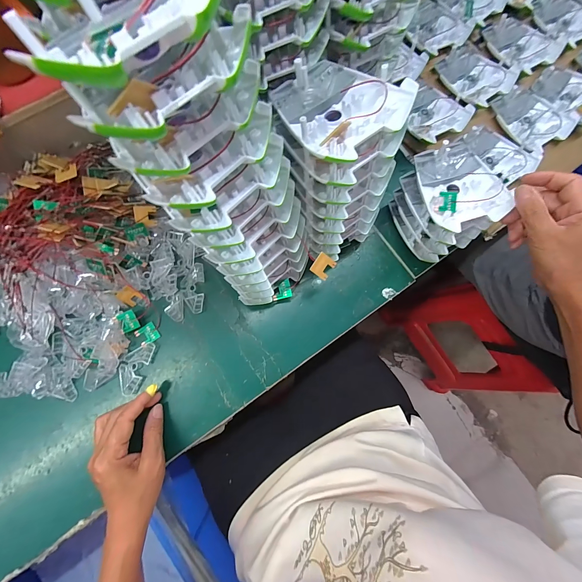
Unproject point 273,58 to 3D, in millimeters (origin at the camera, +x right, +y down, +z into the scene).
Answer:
(-17, -226, 274)

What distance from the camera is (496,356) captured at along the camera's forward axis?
73.5cm

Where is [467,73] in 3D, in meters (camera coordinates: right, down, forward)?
(0.288, -0.355, 0.460)

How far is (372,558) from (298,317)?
9.88 inches

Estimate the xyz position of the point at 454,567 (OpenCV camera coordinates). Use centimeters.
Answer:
(11.8, 19.9, 20.3)

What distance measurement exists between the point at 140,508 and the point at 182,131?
35.0 centimetres

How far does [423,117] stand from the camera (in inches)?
17.15

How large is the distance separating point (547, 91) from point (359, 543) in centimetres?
69.6

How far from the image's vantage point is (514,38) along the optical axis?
47.2 cm

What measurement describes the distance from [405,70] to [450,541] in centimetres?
59.8

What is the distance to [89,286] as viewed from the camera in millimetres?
356

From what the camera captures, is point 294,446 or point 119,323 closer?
point 119,323

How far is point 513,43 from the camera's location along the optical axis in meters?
0.473

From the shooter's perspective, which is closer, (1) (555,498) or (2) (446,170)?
(1) (555,498)

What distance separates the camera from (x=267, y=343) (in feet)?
1.236

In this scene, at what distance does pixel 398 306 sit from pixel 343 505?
0.842m

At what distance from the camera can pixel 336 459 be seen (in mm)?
401

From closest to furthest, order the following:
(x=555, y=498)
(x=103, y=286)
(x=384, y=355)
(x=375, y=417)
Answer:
(x=555, y=498) < (x=103, y=286) < (x=375, y=417) < (x=384, y=355)

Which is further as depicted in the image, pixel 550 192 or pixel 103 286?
pixel 103 286

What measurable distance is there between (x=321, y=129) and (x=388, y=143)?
0.065 meters

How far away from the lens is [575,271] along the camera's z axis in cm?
28.6

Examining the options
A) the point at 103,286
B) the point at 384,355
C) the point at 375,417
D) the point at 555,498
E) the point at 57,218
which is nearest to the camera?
the point at 555,498

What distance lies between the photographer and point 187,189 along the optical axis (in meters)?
0.189
